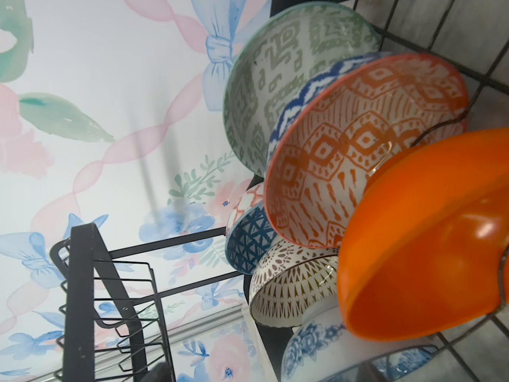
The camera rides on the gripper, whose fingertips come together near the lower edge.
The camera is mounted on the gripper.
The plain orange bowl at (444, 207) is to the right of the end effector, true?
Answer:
yes
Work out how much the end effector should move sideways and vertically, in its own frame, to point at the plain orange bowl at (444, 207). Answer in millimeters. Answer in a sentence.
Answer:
To line the gripper up with the plain orange bowl at (444, 207) in its own frame, it should move 57 millimeters to the right and 54 millimeters up.
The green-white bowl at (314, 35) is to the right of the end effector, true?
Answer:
yes
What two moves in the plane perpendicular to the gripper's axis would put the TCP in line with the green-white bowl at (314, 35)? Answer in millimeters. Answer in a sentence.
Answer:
The in-plane displacement from the gripper axis to the green-white bowl at (314, 35) amounts to 35 millimeters to the right and 109 millimeters up.
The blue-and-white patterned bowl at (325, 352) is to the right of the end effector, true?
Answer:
yes
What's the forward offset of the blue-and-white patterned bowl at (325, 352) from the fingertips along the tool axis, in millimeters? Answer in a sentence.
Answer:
The forward distance from the fingertips along the gripper's axis to the blue-and-white patterned bowl at (325, 352) is 52 millimeters.
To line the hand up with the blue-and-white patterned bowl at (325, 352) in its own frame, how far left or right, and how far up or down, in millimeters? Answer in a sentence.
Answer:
To center the blue-and-white patterned bowl at (325, 352) on the tool axis, the gripper moves 40 millimeters to the right and 53 millimeters down.
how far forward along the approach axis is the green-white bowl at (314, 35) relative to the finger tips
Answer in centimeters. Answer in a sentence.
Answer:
To be level with the green-white bowl at (314, 35), the gripper must still advance 13.7 centimeters.
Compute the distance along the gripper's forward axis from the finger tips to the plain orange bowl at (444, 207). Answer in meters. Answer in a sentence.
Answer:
In the gripper's forward direction, the gap from the tips to the plain orange bowl at (444, 207) measures 0.015 meters.
